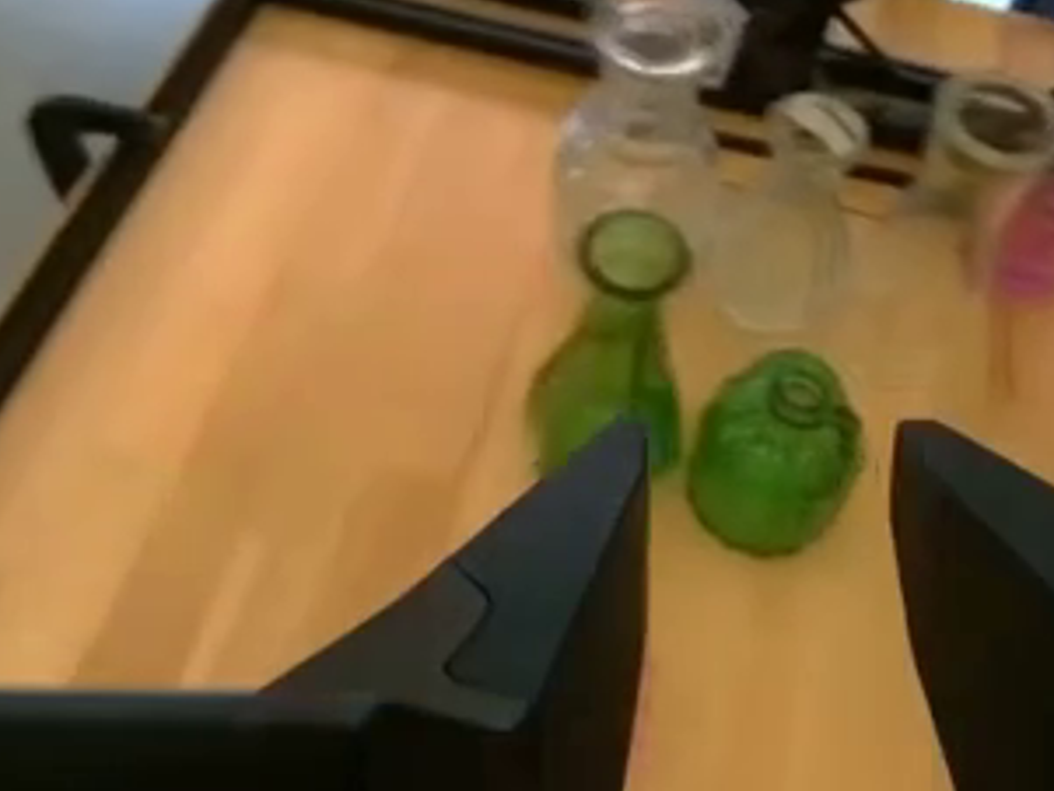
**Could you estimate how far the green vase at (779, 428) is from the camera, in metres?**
It's roughly 0.407 metres from the lens.

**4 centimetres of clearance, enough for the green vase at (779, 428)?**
Nope.

